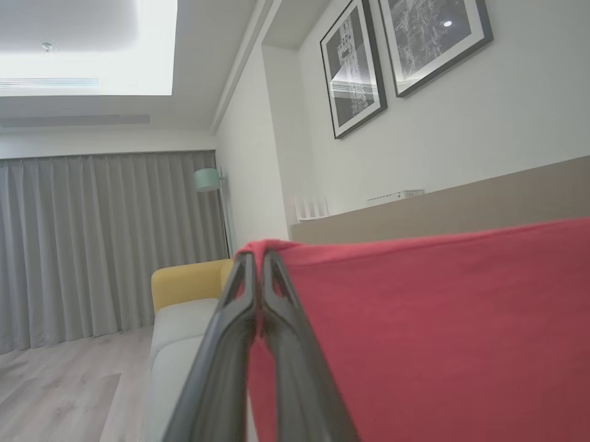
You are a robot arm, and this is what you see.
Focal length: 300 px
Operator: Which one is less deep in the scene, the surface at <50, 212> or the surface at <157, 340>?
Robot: the surface at <157, 340>
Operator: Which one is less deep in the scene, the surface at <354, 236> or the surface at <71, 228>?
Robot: the surface at <354, 236>
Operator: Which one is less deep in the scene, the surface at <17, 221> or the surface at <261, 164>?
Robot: the surface at <261, 164>
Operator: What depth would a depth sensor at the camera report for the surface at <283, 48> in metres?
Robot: about 2.22 metres
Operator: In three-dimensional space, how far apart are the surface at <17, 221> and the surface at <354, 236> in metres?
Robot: about 3.68 metres
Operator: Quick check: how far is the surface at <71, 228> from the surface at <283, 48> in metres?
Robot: about 2.94 metres
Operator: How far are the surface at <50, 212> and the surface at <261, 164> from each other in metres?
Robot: about 2.63 metres
